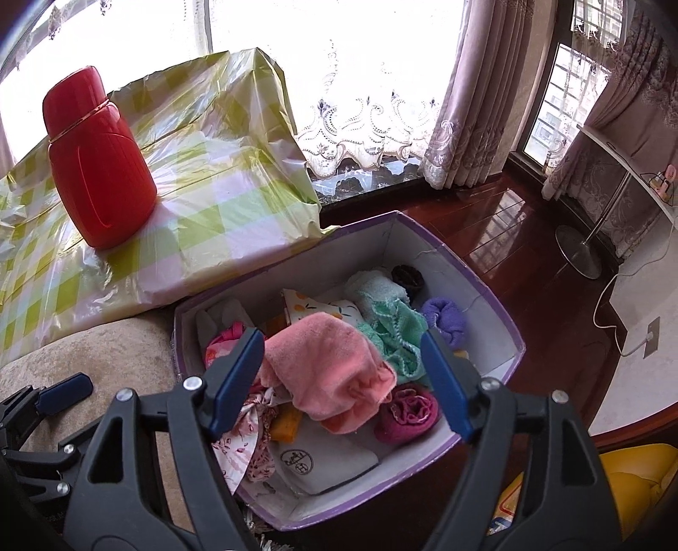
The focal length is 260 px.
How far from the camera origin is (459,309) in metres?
0.303

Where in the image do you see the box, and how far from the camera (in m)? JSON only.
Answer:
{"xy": [487, 292], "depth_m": 0.259}

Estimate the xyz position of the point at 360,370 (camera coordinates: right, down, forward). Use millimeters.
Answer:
(14, 90, 206)

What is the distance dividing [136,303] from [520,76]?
1446 mm

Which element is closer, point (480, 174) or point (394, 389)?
point (394, 389)

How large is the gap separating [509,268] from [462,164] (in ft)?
1.852

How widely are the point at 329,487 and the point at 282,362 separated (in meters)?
0.154

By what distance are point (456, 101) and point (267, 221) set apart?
0.990 meters

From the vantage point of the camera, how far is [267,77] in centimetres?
30.3

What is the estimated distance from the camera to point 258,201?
0.939 feet

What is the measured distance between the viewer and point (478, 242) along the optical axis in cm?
116.4

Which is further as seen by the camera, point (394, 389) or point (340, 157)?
point (340, 157)

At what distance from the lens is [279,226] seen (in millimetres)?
263

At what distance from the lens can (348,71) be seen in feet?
2.377

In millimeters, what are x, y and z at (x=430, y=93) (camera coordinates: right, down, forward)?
(387, -755, 933)

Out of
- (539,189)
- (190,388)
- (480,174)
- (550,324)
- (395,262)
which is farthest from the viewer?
(539,189)

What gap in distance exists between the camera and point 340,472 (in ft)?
0.655

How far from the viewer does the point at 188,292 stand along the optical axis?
0.219 meters
